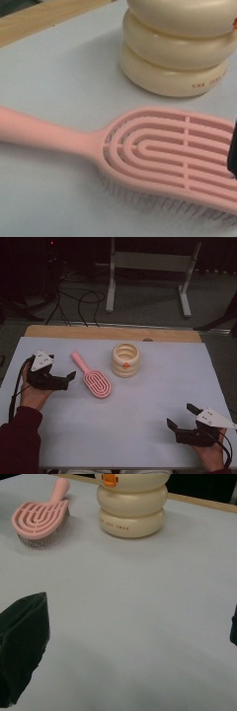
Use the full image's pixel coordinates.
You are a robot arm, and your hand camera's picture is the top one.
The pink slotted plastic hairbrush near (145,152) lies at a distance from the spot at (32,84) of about 5.6 inches.
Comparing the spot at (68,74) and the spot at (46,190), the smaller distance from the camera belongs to the spot at (46,190).
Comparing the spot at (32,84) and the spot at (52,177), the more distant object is the spot at (32,84).
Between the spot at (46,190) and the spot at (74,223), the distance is 1.3 inches.
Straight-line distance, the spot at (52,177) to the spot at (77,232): 1.8 inches.
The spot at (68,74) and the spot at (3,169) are 5.0 inches apart.
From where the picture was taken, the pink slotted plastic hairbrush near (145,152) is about 8.5 inches away.
